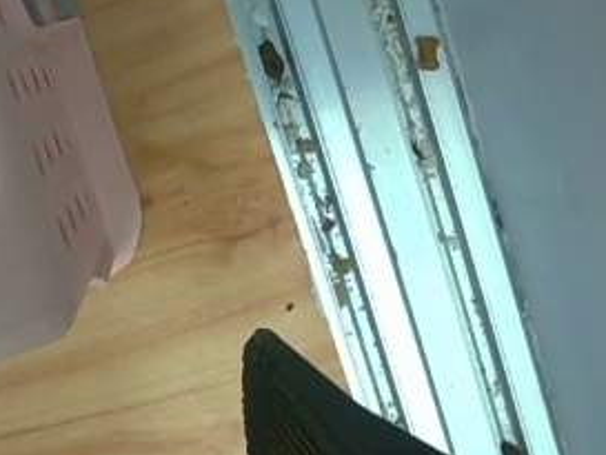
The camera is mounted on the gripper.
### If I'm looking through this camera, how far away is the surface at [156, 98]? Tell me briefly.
Maybe 240 millimetres.

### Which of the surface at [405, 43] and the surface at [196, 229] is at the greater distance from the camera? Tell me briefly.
The surface at [405, 43].

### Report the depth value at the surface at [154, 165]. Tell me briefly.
About 243 millimetres from the camera.

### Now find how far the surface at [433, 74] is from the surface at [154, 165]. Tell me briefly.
Looks like 99 millimetres.

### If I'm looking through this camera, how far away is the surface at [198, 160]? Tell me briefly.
245 millimetres from the camera.

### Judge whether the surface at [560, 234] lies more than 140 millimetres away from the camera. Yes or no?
yes

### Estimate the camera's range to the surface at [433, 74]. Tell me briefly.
299 millimetres.

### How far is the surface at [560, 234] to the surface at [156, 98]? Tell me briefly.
Best guess: 113 millimetres.

